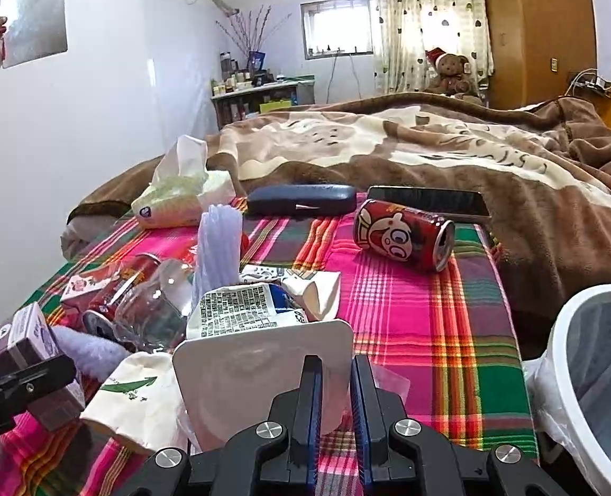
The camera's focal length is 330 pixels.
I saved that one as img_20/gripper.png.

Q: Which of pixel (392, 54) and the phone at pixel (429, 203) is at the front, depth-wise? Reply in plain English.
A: Of pixel (392, 54) and the phone at pixel (429, 203), the one in front from the camera's view is the phone at pixel (429, 203).
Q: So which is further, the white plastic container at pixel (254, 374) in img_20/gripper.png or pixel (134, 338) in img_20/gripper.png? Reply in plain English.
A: Of the white plastic container at pixel (254, 374) in img_20/gripper.png and pixel (134, 338) in img_20/gripper.png, the one farther from the camera is pixel (134, 338) in img_20/gripper.png.
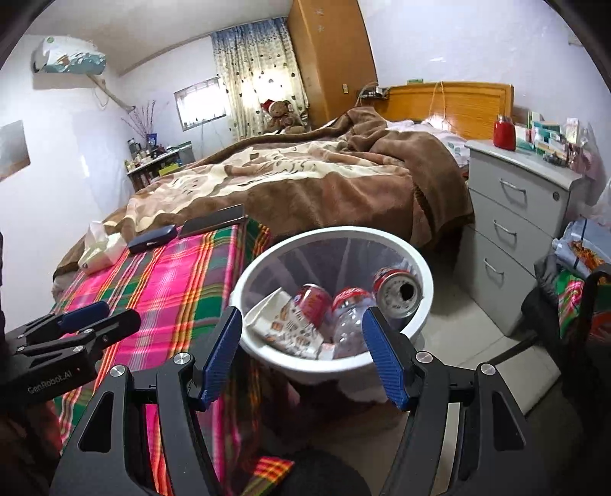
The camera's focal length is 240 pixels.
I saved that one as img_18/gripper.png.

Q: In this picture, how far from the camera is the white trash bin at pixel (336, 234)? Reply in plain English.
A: The estimated depth of the white trash bin at pixel (336, 234) from the camera is 0.36 metres.
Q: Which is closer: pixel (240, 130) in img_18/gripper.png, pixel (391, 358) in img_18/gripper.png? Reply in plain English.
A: Of pixel (240, 130) in img_18/gripper.png and pixel (391, 358) in img_18/gripper.png, the camera is closer to pixel (391, 358) in img_18/gripper.png.
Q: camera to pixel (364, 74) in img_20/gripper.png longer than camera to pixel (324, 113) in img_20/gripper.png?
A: yes
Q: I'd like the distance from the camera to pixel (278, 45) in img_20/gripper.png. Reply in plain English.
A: The distance between the lens and pixel (278, 45) in img_20/gripper.png is 2.37 metres.
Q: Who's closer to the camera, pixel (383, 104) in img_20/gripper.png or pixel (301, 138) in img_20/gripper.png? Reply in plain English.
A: The nearer to the camera, of pixel (383, 104) in img_20/gripper.png and pixel (301, 138) in img_20/gripper.png, is pixel (301, 138) in img_20/gripper.png.
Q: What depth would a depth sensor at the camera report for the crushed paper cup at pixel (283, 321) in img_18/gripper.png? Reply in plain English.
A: Along the camera's viewing axis, the crushed paper cup at pixel (283, 321) in img_18/gripper.png is 0.26 metres out.
